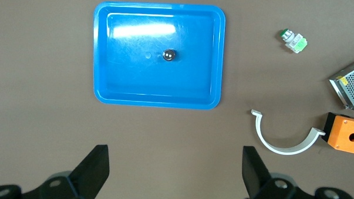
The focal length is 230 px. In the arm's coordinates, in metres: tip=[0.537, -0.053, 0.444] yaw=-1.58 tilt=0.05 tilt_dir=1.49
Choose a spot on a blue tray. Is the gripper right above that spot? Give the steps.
Blue tray: at (217, 59)
Going straight down, the gripper lands at: (194, 81)
Offset right in the picture ~ 0.060 m
Offset up in the picture ~ 0.060 m
Picture right, in the arm's axes = (cos(yaw), sin(yaw)) = (cos(-1.58), sin(-1.58)) = (-0.009, -1.000)
Picture up, in the arm's axes = (-sin(yaw), cos(yaw)) = (1.000, -0.009)
Move = offset right * picture right + offset up * picture up = 0.060 * (-0.009, -1.000) + 0.060 * (1.000, -0.009) = (0.059, -0.061) m
Target = tip + move = (0.537, -0.053) + (0.059, -0.061) = (0.596, -0.114) m
Length of the move = sqrt(0.059**2 + (-0.061)**2) = 0.085 m
Lined up (within 0.02 m)? 0.085 >= 0.02, so no
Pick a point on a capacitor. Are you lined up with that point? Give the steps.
Capacitor: at (169, 54)
Going straight down, the gripper lands at: (194, 81)
Offset right in the picture ~ -0.060 m
Offset up in the picture ~ 0.075 m
Picture right, in the arm's axes = (cos(yaw), sin(yaw)) = (cos(-1.58), sin(-1.58)) = (-0.009, -1.000)
Picture up, in the arm's axes = (-sin(yaw), cos(yaw)) = (1.000, -0.009)
Move = offset right * picture right + offset up * picture up = -0.060 * (-0.009, -1.000) + 0.075 * (1.000, -0.009) = (0.076, 0.059) m
Target = tip + move = (0.537, -0.053) + (0.076, 0.059) = (0.613, 0.006) m
Length of the move = sqrt(0.076**2 + 0.059**2) = 0.096 m
Lined up (within 0.02 m)? 0.096 >= 0.02, so no
